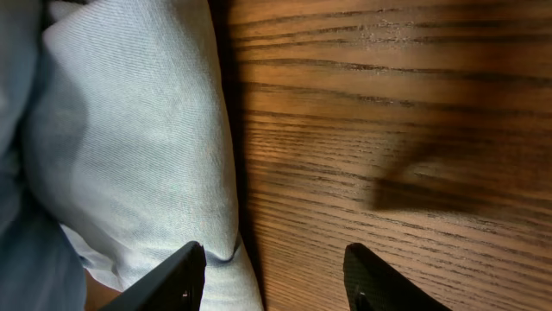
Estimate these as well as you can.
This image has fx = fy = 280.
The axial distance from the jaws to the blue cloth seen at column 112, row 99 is 3.4 centimetres.
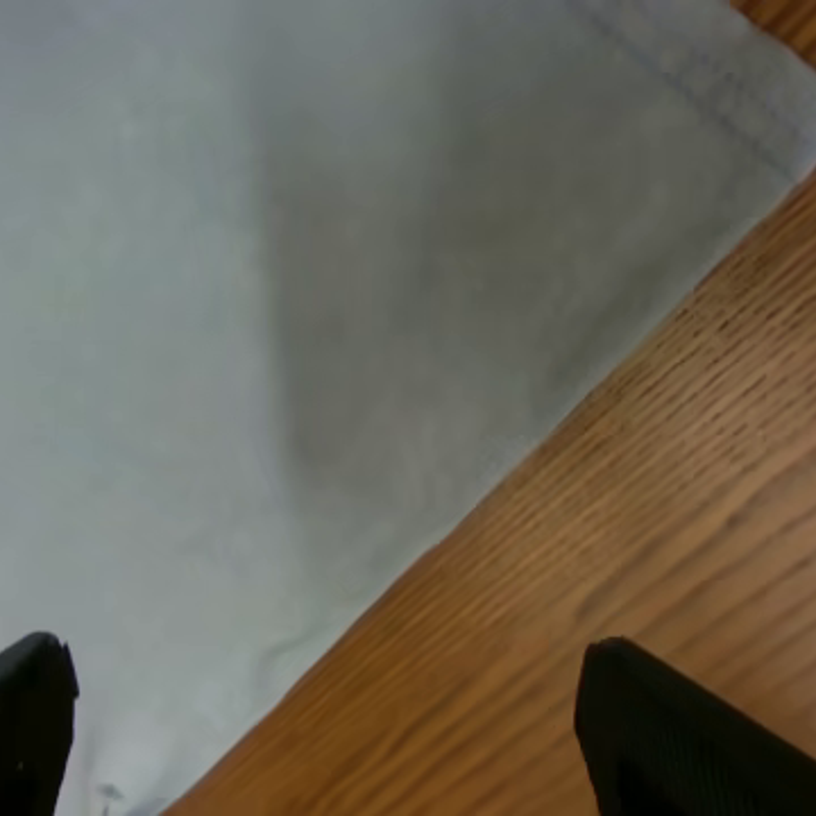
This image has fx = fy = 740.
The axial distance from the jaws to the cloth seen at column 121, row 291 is 10.3 centimetres.
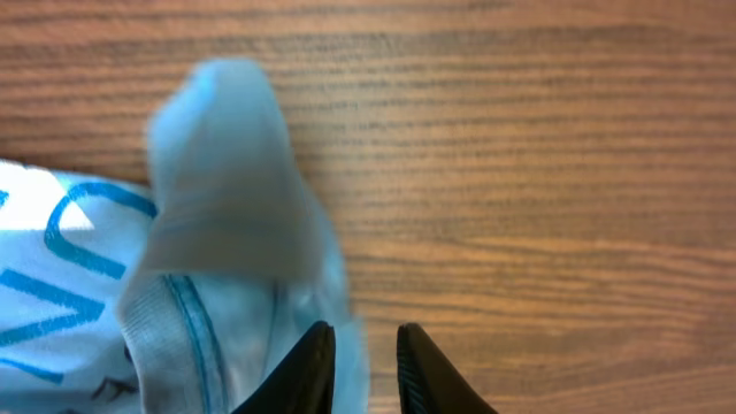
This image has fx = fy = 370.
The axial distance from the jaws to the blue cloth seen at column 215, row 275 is 6.1 centimetres.
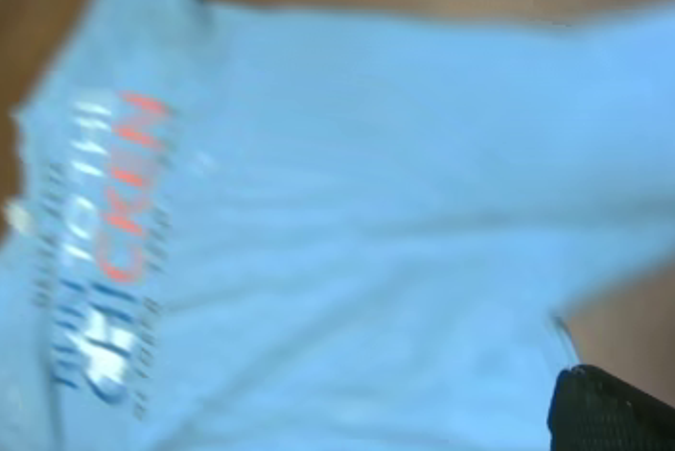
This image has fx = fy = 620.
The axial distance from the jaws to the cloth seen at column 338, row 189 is 37.5 centimetres.
